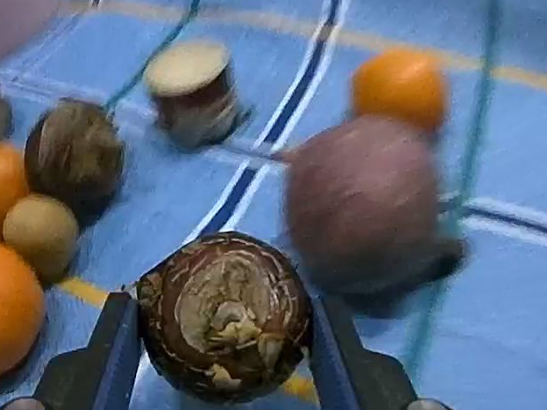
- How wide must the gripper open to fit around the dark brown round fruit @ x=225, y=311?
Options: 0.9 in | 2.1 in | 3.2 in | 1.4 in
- 1.4 in
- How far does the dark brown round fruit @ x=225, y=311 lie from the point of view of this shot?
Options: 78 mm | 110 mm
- 110 mm
